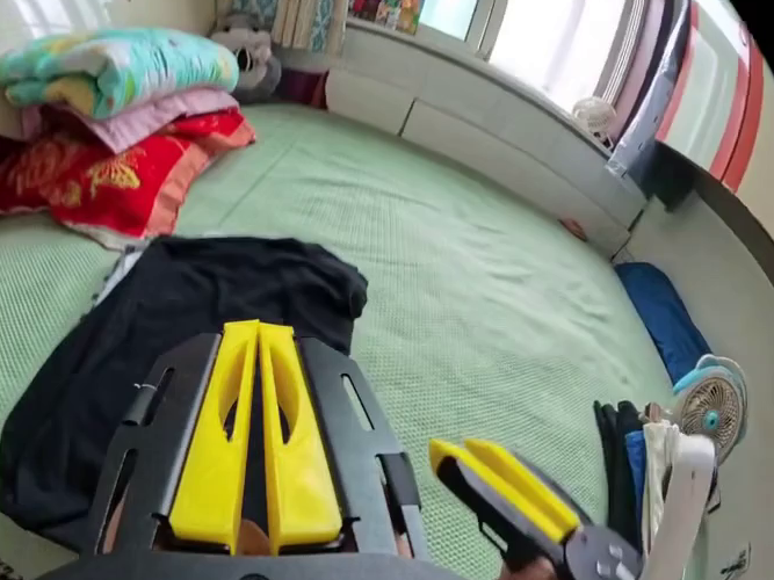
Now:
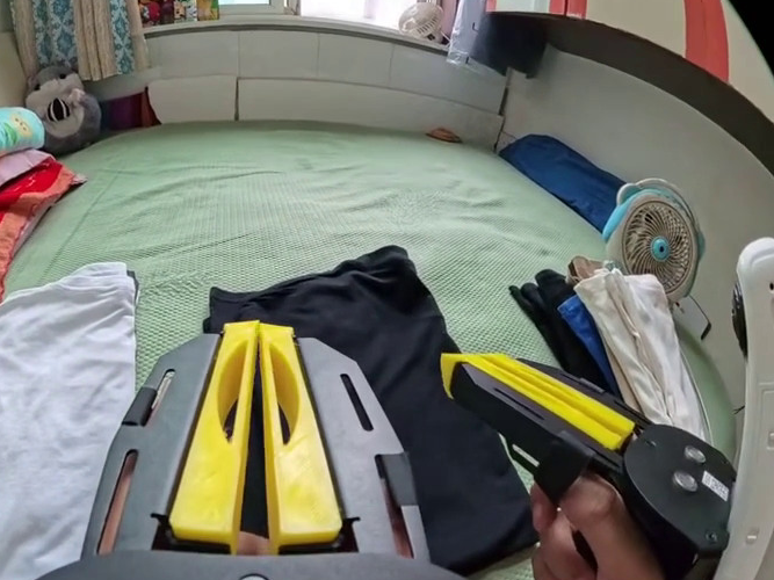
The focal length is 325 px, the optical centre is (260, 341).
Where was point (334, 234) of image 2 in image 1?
[482, 295]
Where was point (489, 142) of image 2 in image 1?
[609, 251]
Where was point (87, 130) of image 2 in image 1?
[262, 90]
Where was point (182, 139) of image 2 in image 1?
[349, 136]
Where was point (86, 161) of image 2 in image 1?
[258, 120]
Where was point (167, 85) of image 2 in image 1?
[348, 78]
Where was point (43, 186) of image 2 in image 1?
[226, 131]
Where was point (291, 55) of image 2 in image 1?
[471, 98]
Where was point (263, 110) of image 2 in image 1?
[427, 138]
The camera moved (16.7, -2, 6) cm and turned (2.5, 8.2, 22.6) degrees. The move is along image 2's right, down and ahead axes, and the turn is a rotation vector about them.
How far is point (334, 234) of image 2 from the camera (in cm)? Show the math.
In image 1: (482, 295)
Lens distortion: too large to triangulate
Depth by eye ≈ 57.3 cm
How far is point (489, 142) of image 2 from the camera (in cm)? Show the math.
In image 1: (609, 251)
Lens distortion: too large to triangulate
Depth by eye ≈ 132.6 cm
